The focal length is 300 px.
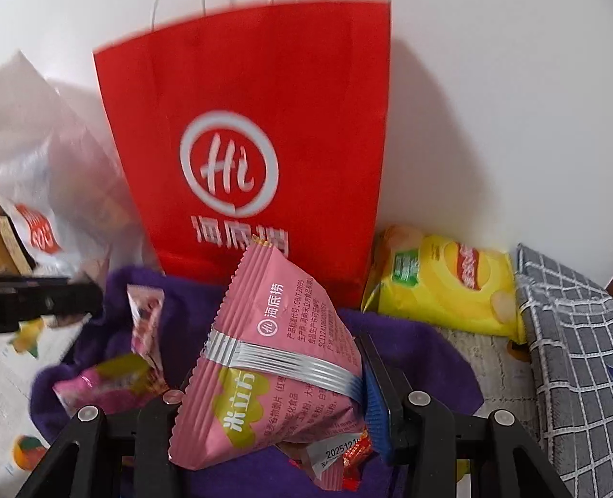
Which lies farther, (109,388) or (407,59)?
(407,59)

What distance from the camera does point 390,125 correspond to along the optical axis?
10.47 inches

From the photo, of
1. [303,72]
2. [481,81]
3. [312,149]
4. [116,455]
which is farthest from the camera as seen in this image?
[481,81]

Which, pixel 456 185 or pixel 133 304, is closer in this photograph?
pixel 133 304

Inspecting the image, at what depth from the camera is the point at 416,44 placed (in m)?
0.207

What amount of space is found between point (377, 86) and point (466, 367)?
0.223m

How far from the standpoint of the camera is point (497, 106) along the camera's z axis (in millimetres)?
222

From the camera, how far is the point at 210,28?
0.460 feet

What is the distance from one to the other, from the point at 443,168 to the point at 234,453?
0.306 m

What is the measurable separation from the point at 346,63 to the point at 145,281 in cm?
28.2

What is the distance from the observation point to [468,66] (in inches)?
8.10

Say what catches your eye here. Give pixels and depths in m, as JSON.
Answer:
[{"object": "pink pyramid pack", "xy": [272, 362], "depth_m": 0.077}, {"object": "purple cloth", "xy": [411, 338], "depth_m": 0.233}, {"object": "red bag", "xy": [253, 131], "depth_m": 0.185}]

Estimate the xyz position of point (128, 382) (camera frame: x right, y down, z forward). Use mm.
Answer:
(-122, 91, 162)

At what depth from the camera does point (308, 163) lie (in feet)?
0.622

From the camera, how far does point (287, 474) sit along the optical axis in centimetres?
17.0

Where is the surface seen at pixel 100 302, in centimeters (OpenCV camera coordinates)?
(-12.3, 3.0, 14.4)

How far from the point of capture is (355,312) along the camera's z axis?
9.92 inches

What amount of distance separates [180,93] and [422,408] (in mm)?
223
